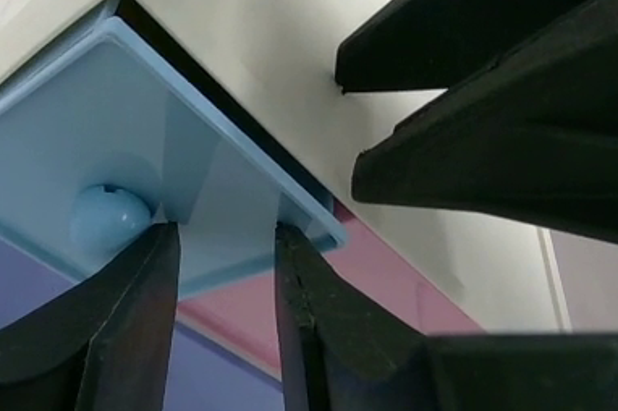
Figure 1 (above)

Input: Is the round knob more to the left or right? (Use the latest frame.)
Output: Left
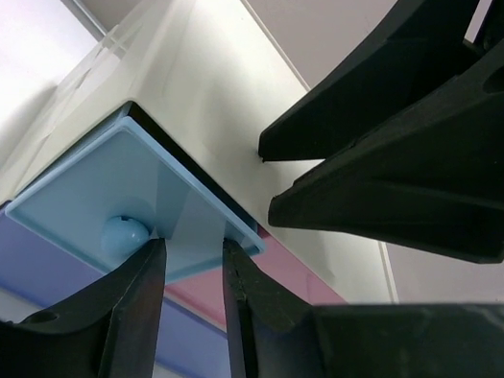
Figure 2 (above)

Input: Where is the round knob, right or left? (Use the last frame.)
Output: Left
